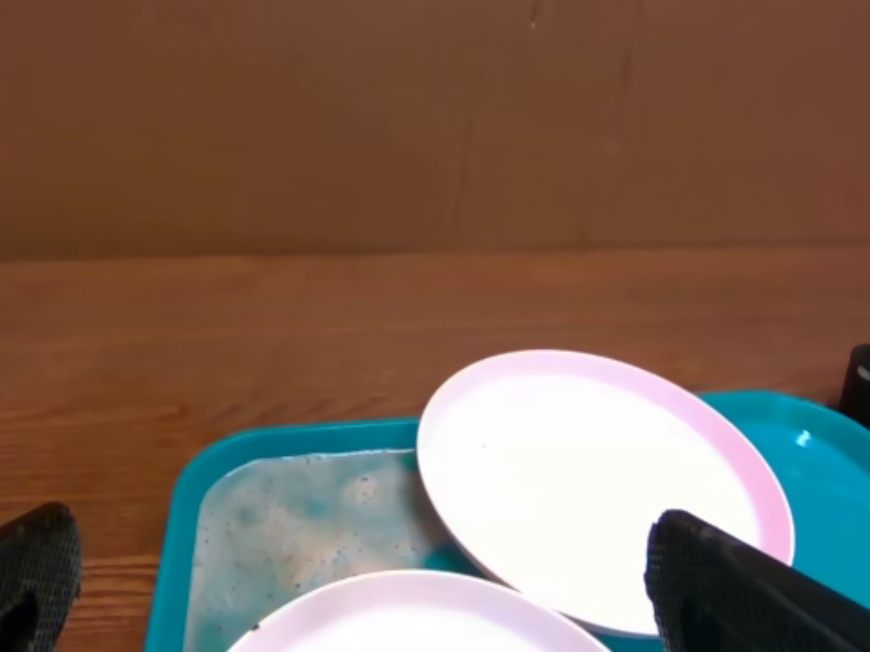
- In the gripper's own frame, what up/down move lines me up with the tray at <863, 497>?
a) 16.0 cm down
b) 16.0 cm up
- a)
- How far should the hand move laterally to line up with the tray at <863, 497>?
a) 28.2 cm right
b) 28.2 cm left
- a)
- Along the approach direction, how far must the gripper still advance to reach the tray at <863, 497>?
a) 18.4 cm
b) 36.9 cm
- a)
